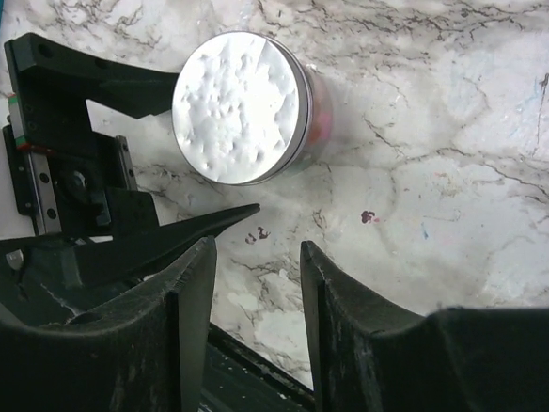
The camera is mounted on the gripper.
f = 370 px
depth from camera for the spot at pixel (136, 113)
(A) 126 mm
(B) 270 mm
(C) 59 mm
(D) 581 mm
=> B
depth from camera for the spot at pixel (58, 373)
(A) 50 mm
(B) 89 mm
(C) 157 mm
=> A
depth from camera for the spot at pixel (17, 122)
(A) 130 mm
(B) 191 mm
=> B
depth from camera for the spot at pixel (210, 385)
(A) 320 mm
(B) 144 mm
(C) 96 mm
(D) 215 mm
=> A
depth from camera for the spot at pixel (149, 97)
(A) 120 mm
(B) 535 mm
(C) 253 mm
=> C
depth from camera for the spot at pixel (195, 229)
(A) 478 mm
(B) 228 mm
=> B
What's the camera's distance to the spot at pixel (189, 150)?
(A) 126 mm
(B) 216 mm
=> B
